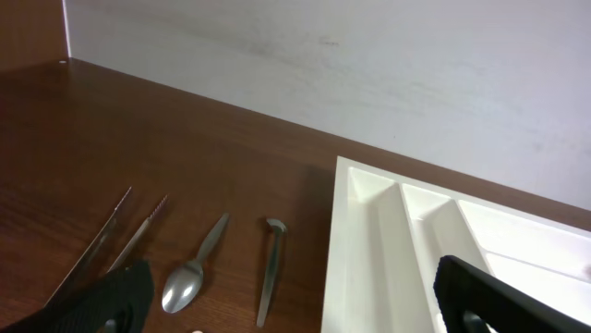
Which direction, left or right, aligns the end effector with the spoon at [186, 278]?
left
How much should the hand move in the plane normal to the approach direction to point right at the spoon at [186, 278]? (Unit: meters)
left 0.095; down 0.128
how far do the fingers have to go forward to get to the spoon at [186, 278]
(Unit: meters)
0.118
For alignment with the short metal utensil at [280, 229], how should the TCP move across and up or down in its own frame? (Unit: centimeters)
left 1.9; down 14.8
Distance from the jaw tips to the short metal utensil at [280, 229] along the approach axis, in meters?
0.212
